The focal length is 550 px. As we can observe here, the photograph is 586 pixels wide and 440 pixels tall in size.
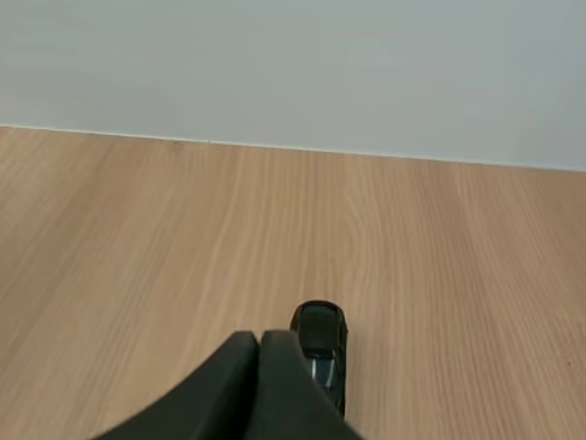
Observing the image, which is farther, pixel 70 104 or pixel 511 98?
pixel 70 104

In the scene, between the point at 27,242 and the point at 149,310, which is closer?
the point at 149,310

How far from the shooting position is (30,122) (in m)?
0.442

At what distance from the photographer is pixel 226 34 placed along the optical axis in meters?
0.383

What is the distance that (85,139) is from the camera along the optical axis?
434mm

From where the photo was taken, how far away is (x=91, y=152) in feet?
1.376

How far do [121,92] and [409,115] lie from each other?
21.8 cm

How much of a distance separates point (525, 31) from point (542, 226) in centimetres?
13.4

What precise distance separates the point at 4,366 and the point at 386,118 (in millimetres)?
292

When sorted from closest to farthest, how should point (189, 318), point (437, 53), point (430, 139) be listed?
1. point (189, 318)
2. point (437, 53)
3. point (430, 139)

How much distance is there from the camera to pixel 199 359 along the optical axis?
0.891 feet

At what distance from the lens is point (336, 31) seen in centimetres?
37.5

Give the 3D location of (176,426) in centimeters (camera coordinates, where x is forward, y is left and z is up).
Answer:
(7.2, 1.5, -2.7)

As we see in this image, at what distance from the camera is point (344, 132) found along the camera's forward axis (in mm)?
424

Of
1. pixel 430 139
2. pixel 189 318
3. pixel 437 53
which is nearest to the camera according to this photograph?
pixel 189 318

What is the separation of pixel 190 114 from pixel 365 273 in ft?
0.635

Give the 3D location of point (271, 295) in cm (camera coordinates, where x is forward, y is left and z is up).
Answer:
(30.7, 1.1, -4.2)

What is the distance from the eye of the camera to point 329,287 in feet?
1.029

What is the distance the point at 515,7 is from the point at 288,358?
13.23 inches

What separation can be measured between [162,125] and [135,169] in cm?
4.9

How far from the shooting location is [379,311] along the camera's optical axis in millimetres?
301

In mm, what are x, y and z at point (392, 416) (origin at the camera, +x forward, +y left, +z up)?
(249, -45, -89)

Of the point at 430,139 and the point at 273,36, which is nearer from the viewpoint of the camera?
the point at 273,36
